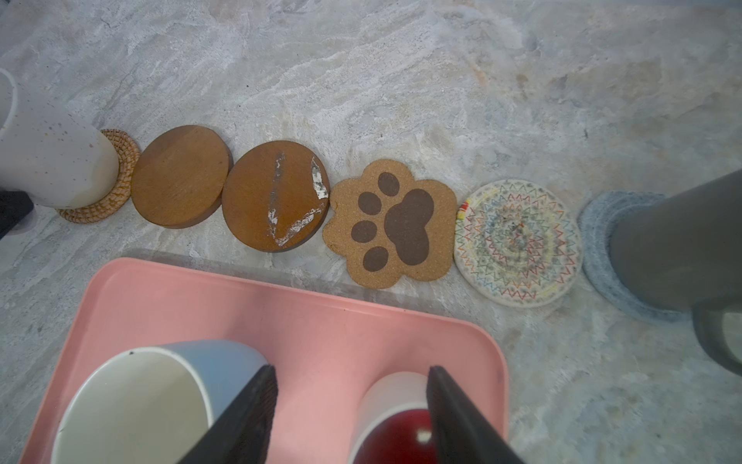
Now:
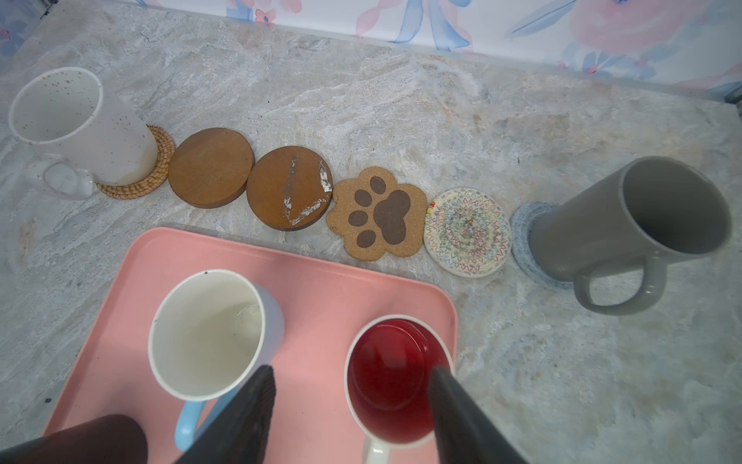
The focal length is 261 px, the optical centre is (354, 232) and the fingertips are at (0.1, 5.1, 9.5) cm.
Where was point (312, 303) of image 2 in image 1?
[308, 349]
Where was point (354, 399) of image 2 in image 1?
out of view
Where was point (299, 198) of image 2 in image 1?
[286, 210]
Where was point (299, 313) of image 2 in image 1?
[293, 362]
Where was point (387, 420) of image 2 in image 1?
out of view
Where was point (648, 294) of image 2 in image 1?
out of view
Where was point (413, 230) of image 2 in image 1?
[439, 244]
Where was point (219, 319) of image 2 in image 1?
[175, 391]
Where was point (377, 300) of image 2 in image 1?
[393, 344]
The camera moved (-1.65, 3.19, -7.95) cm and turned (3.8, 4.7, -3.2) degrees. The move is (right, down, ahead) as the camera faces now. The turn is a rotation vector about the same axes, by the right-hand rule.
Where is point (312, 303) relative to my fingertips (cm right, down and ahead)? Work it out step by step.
In image 1: (308, 349)
Lens distortion: small
With the camera's turn undone = (308, 349) rotated by (-3.8, -4.7, 3.2) degrees = (276, 369)
Parallax in y = 369 - 303 = 66 px
Pixels from centre = 369 - 232 = 137 px
Depth = (focal length * move down - pixels from centre * move ahead) / parallax = (261 * 3.19 - 137 * (-7.95)) / 66 = (832.59 - (-1089.15)) / 66 = 1921.74 / 66 = 29.1 cm
Right of the camera: about -4.6 cm
Down from the camera: about 7.4 cm
From the fingertips = (right, down, depth) - fingertips = (-4.6, 7.4, 29.1) - (0.1, 5.1, 9.5) = (-4.7, 2.3, 19.6) cm
Between the fingers? no
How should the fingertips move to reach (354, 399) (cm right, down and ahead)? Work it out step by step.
In image 1: out of view, so can't triangulate
Estimated depth: about 21.4 cm
Right of the camera: about 0.1 cm
Down from the camera: about 12.8 cm
From the fingertips = (right, down, depth) - fingertips = (0.1, 12.8, 21.4) - (0.1, 5.1, 9.5) = (0.0, 7.7, 11.9) cm
Between the fingers? no
